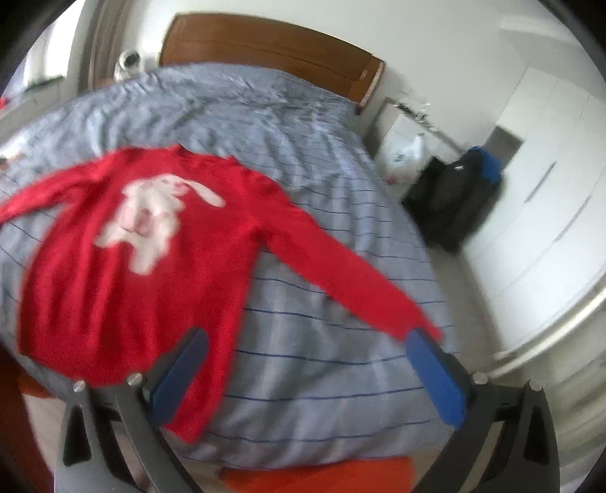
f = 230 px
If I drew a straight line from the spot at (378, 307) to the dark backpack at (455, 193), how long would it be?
1.635 meters

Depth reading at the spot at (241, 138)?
0.570 meters

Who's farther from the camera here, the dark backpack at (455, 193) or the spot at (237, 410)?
The dark backpack at (455, 193)

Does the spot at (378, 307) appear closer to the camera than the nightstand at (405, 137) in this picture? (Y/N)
Y

